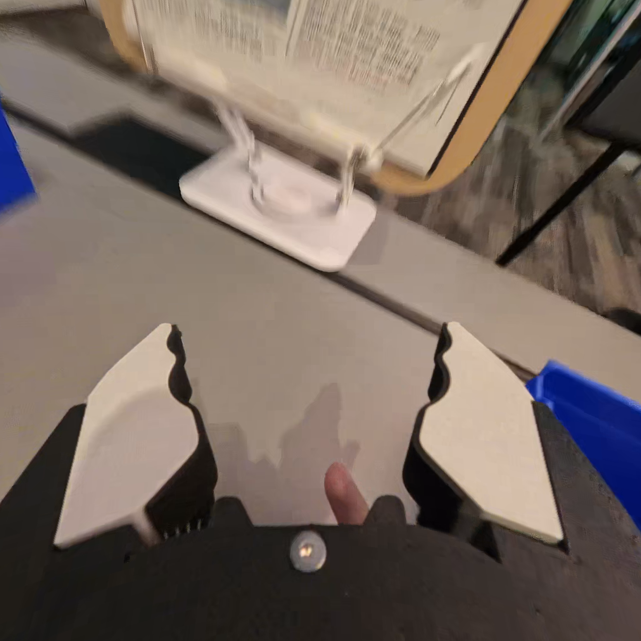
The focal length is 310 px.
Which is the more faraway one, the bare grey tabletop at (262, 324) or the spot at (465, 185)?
the spot at (465, 185)
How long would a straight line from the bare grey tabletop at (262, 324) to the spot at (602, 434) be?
28.8 cm
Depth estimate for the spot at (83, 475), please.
6.3 cm
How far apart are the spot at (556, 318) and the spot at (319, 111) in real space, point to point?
38.6 cm
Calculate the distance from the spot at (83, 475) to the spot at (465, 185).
254.5 cm
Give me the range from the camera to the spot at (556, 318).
41.7 cm
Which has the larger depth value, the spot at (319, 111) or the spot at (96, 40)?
the spot at (96, 40)
